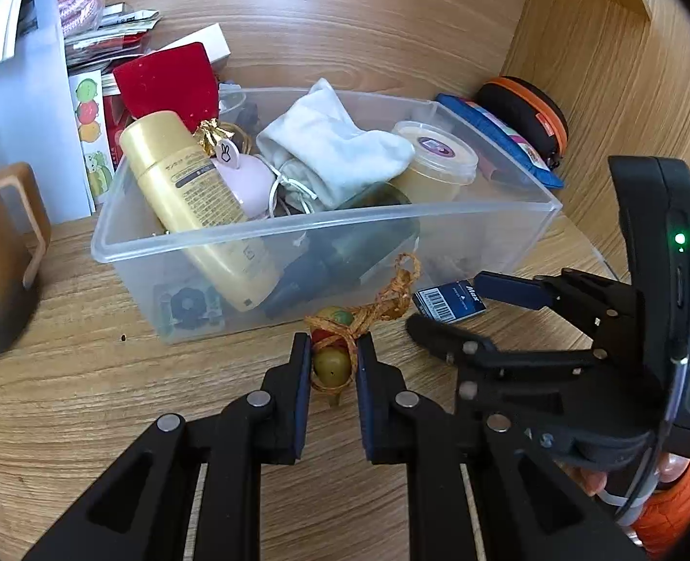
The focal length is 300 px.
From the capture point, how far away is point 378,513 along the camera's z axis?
0.334 feet

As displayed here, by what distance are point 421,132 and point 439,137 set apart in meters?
0.016

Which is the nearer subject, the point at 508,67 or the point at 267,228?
the point at 267,228

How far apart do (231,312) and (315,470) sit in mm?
80

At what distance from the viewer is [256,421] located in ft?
0.232

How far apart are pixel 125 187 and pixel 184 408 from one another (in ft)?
0.328

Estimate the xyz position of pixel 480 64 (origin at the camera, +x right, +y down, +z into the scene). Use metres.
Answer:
(0.216, -0.332, 0.342)

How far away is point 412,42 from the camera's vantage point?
286 millimetres

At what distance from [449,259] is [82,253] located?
23.9cm

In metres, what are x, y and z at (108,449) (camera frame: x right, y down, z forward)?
(-0.106, 0.079, 0.087)

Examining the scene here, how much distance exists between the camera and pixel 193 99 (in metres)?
0.142

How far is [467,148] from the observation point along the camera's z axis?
0.195m

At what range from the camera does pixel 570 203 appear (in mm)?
336

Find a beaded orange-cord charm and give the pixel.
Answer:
(336, 356)

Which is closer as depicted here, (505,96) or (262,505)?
(262,505)

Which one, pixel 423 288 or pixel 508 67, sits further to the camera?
pixel 508 67

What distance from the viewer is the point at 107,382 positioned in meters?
0.106

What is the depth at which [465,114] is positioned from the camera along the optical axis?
1.092 feet
